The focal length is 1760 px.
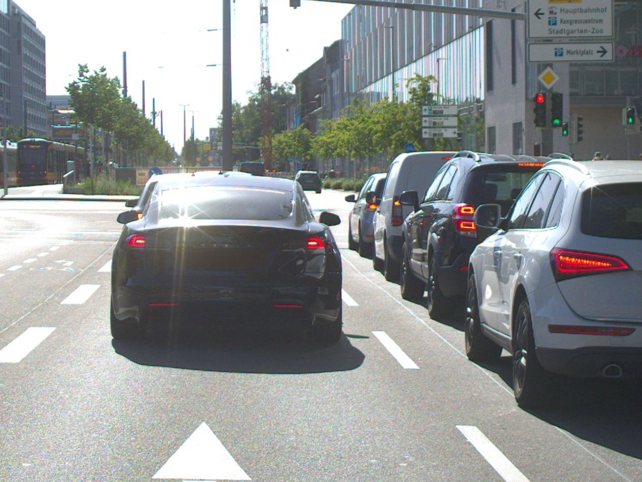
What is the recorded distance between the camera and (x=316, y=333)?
1451 cm

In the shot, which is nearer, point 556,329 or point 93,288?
point 556,329

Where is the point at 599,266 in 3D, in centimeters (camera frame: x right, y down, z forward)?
(170, 16, 1087)

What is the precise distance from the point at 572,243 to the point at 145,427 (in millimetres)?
2907

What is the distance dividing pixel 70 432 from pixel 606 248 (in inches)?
135

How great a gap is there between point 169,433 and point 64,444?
75 centimetres

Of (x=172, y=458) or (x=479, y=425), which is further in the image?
(x=479, y=425)

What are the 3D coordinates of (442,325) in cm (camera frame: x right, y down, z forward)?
(119, 83, 1740)

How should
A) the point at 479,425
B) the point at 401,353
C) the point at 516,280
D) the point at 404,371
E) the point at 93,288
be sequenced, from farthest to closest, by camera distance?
the point at 93,288
the point at 401,353
the point at 404,371
the point at 516,280
the point at 479,425

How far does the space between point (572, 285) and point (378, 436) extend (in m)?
1.69

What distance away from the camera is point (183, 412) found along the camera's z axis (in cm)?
1080

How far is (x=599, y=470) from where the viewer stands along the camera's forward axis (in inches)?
363

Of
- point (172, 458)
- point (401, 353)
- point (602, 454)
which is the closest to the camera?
point (172, 458)

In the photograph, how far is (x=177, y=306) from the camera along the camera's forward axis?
14.4 metres

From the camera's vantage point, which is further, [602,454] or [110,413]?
[110,413]

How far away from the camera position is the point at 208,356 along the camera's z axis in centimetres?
1405

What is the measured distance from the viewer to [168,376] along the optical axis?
1269 centimetres

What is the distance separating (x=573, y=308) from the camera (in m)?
10.9

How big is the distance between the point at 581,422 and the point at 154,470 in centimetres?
332

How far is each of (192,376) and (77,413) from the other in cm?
190

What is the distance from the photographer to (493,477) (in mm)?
8854

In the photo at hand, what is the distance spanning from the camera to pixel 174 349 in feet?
47.7

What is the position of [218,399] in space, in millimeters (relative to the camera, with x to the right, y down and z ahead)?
(-667, 1032, 11519)
